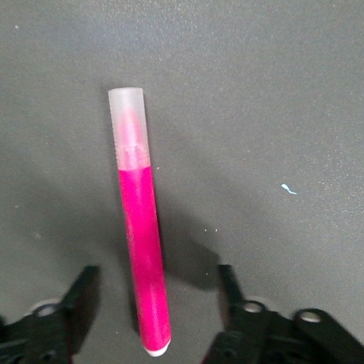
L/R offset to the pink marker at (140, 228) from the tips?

0.7 cm left, roughly.

